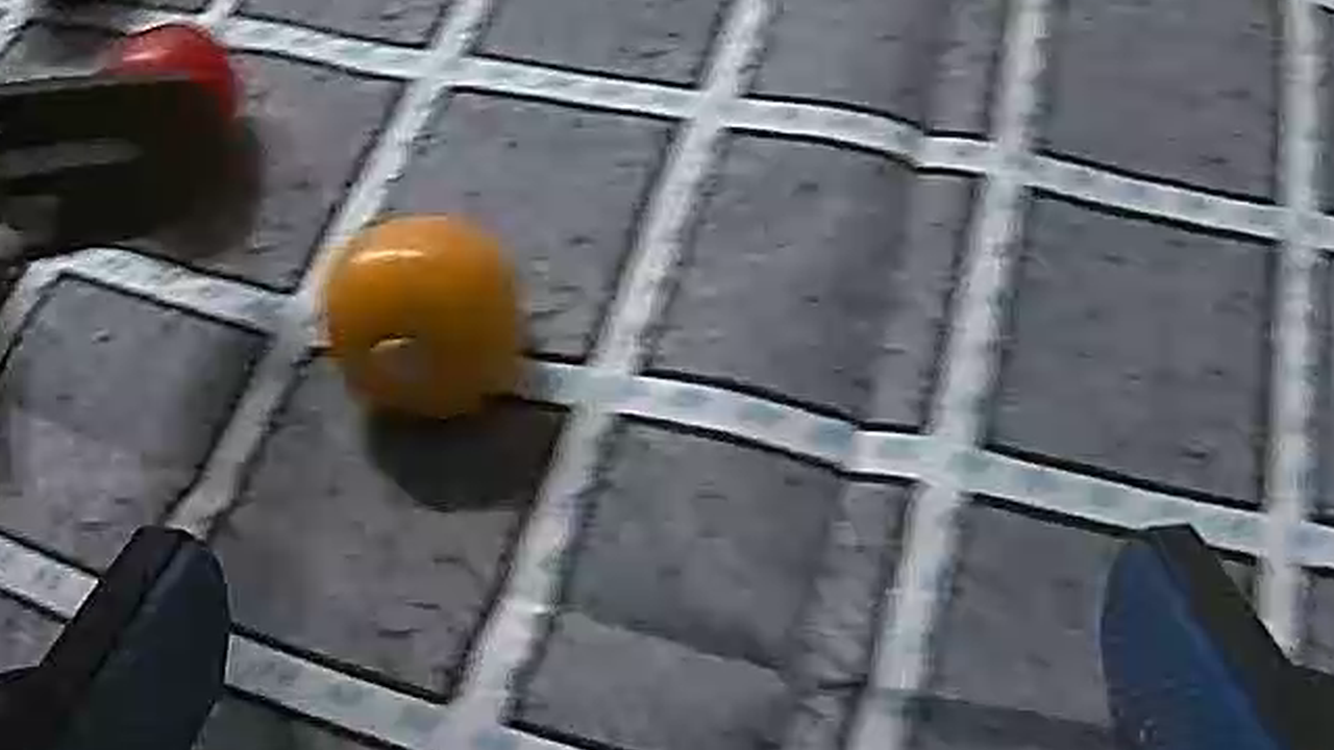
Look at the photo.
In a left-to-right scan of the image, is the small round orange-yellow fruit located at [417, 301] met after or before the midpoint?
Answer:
Before.
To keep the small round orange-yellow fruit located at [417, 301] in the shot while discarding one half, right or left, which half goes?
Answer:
Right.
